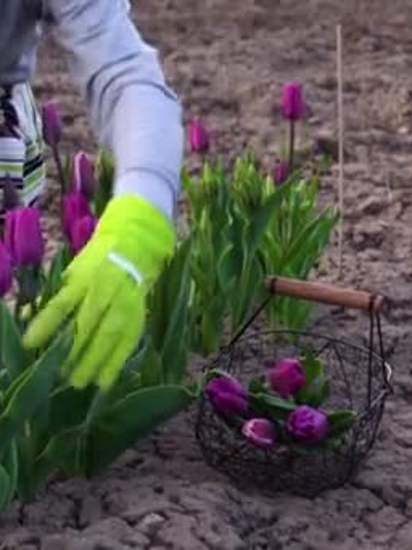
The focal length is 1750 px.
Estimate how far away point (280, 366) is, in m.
2.117
